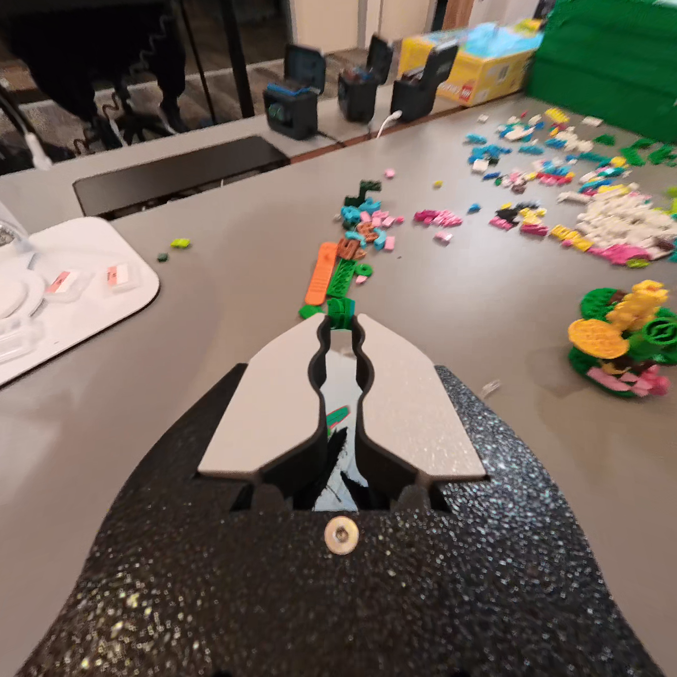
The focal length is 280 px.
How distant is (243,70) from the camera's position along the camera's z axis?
4.999 ft

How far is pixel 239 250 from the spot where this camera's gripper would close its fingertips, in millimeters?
187

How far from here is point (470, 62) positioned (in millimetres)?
474

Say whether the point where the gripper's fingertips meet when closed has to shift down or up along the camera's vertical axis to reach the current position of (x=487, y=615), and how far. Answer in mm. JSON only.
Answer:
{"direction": "down", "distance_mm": 49}

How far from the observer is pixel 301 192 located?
0.343 m

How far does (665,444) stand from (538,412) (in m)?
0.075

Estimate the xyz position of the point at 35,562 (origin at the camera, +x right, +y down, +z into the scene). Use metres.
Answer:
(-0.151, 0.112, 0.142)

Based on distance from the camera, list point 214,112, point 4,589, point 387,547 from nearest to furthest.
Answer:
point 387,547 < point 4,589 < point 214,112

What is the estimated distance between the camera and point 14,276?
24.5cm

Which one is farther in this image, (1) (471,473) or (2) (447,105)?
(2) (447,105)

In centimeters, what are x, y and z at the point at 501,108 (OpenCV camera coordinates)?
(29.2, -41.2, 50.8)

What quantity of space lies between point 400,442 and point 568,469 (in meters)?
0.167

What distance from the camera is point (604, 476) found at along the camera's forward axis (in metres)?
0.168

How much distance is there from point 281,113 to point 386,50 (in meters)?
0.180

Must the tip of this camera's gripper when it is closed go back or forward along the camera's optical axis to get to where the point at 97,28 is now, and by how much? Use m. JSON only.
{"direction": "forward", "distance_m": 0.899}

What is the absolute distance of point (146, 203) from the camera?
0.331 meters

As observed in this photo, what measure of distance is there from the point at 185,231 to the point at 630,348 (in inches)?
15.14

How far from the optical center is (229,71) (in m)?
2.864

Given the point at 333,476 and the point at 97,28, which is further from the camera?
the point at 97,28

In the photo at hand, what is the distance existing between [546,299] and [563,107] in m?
0.512

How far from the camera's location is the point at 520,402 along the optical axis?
7.66 inches

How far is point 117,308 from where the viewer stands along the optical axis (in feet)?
0.759

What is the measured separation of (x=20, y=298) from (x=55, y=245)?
75mm

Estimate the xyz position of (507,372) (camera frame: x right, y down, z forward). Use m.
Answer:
(0.124, 0.025, 0.208)

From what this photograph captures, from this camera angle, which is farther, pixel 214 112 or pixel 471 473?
pixel 214 112

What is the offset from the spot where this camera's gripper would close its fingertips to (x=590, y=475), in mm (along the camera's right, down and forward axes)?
(149, 91, 24)

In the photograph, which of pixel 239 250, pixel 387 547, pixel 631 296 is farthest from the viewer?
pixel 239 250
